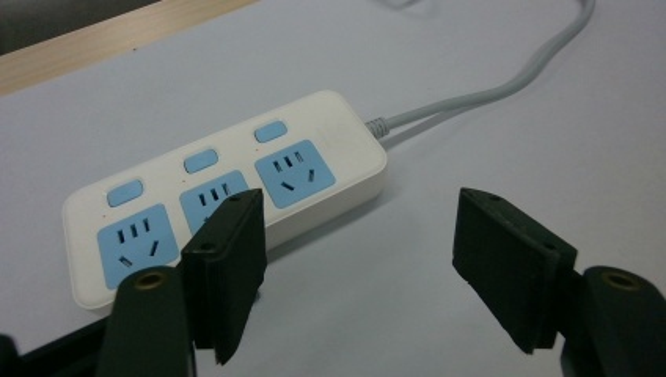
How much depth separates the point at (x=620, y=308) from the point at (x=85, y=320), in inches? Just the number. 4.6
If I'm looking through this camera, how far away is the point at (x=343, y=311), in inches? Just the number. 6.8
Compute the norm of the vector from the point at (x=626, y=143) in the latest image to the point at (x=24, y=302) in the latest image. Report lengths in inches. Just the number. 14.8
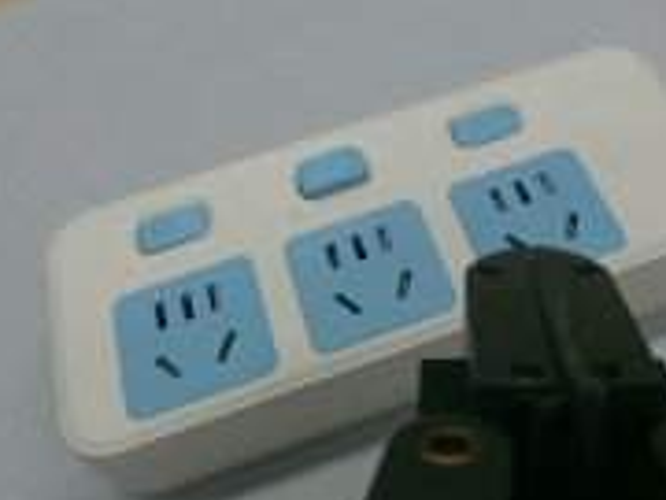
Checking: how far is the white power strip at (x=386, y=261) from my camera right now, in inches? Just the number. 7.5
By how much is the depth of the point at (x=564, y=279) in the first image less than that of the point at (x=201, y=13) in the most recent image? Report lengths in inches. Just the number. 9.4
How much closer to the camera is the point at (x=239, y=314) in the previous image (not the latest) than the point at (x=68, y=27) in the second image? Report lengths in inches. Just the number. 9.5
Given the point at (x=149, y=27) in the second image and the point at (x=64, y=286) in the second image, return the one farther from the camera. point at (x=149, y=27) in the second image
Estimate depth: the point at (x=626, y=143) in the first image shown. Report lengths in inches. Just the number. 9.0
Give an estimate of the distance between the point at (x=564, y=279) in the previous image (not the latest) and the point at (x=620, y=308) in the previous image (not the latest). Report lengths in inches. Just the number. 0.4
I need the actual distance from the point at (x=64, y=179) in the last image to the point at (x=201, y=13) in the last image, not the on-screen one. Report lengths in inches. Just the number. 3.3
